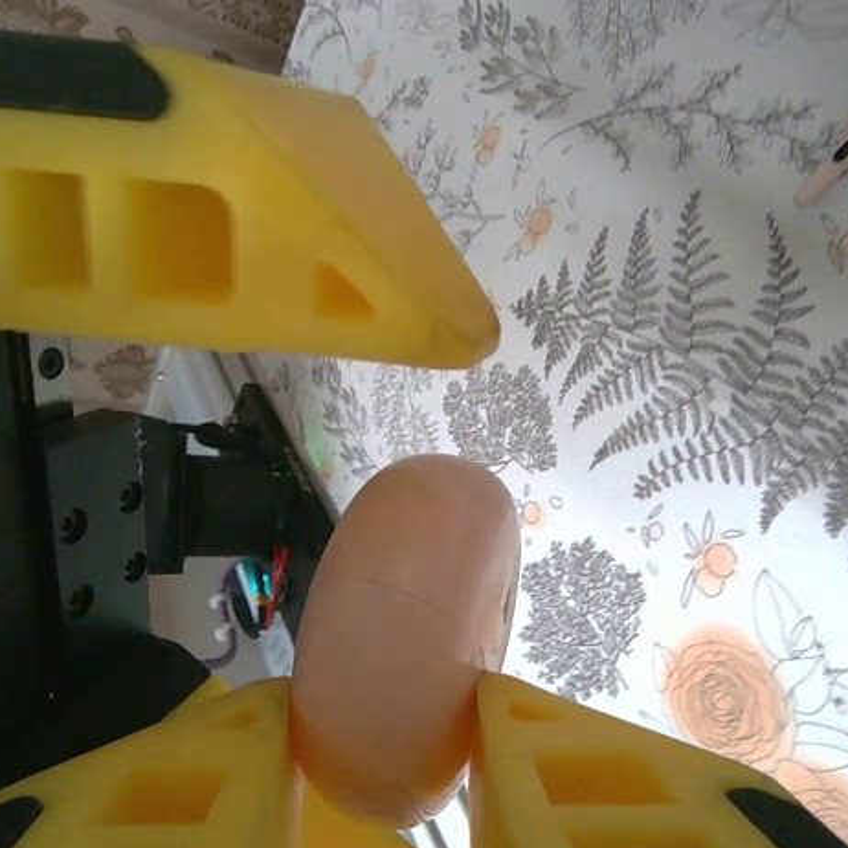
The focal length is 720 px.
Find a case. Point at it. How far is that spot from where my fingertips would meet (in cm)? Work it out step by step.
Where the fingertips would meet: pixel (381, 713), depth ~ 9.3 cm
Case: pixel (404, 643), depth ~ 7.9 cm
Ahead = object depth - fingertip depth = 7.9 - 9.3 = -1.4 cm
Right of the fingertips ~ 0.2 cm
Down from the fingertips ~ -1.3 cm
Distance = sqrt(ahead**2 + right**2 + down**2) = sqrt((-1.4)**2 + 0.2**2 + (-1.3)**2) = 1.9 cm
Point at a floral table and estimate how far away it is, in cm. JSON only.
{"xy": [735, 478], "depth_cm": 22.3}
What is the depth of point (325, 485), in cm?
43.0
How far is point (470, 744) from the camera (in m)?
0.08
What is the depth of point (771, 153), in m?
0.22
